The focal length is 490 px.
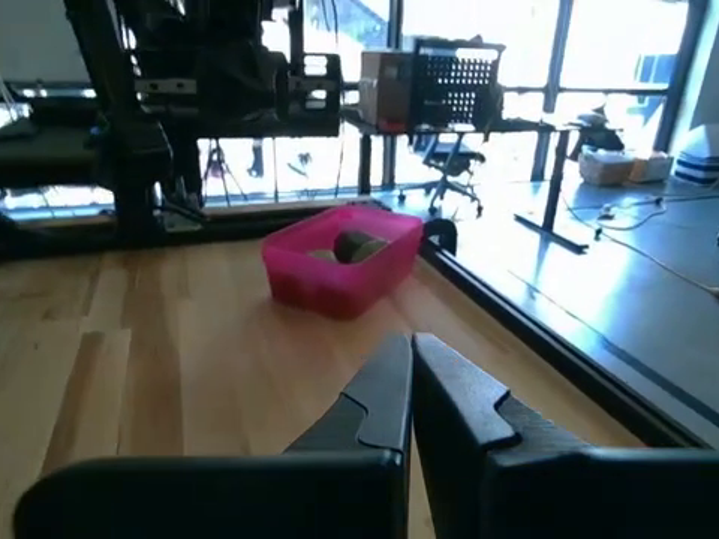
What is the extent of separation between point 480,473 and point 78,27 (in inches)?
27.13

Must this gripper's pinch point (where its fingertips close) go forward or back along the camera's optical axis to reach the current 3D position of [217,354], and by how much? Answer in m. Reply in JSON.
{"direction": "forward", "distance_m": 0.340}

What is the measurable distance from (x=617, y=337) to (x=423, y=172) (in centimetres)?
220.8

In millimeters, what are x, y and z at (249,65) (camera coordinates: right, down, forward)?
(-89, -166, 396)

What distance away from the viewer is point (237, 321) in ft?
1.658

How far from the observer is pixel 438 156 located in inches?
145.63

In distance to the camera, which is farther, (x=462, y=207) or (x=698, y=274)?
(x=462, y=207)

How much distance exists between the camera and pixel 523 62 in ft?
13.972

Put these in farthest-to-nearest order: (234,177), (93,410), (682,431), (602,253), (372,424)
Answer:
1. (234,177)
2. (602,253)
3. (93,410)
4. (682,431)
5. (372,424)

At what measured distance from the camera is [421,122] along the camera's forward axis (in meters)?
2.420

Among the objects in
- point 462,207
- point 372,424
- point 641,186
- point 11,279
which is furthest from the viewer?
point 641,186

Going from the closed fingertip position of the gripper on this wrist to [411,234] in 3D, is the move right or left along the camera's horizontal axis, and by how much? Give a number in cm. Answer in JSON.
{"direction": "right", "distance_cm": 4.9}

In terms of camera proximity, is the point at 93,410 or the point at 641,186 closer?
the point at 93,410

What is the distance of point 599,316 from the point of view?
2.342 metres

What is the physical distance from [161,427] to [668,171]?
575.6cm

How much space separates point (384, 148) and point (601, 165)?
221.7cm

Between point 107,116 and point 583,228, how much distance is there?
351.2 cm

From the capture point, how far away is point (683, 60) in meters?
4.796

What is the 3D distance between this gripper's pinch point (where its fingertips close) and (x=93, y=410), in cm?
35.2

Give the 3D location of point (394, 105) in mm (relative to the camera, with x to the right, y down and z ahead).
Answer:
(175, -809, 2401)

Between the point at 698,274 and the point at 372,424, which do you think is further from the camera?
the point at 698,274

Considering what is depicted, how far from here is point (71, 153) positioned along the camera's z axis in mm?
921

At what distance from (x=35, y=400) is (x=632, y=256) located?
3.361 metres

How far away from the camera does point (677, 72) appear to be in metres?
4.836

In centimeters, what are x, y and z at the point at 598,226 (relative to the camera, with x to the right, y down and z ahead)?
(177.2, -31.7, 356.0)

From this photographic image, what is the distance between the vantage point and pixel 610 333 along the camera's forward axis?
220.6 centimetres

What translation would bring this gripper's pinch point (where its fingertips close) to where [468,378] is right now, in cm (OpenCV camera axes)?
(0.5, -0.1, -2.8)
